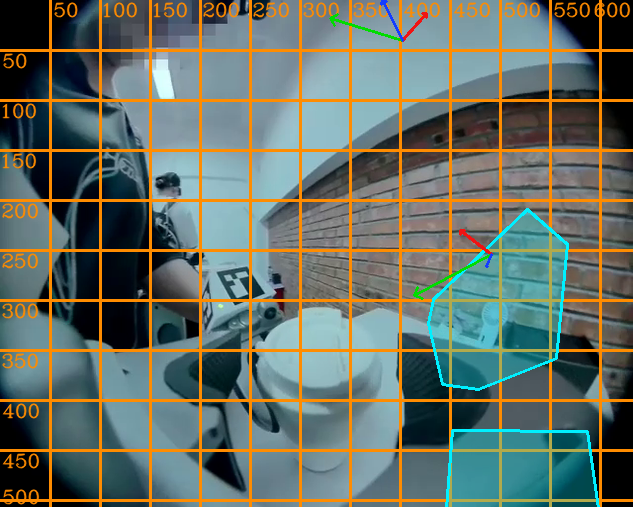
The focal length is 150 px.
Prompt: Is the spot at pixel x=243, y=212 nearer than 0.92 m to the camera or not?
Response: No

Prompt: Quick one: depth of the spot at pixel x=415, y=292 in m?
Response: Approx. 0.46 m

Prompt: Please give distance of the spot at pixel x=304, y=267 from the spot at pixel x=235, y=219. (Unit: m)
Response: Approx. 1.59 m

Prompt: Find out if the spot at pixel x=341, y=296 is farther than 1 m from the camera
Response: No

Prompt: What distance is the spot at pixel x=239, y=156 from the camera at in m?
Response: Approx. 2.03 m

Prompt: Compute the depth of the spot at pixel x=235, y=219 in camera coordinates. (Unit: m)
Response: Approx. 2.10 m

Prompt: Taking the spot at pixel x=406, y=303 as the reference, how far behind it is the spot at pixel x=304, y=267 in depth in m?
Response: Approx. 0.72 m

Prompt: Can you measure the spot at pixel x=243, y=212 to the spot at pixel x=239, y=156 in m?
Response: Approx. 0.97 m

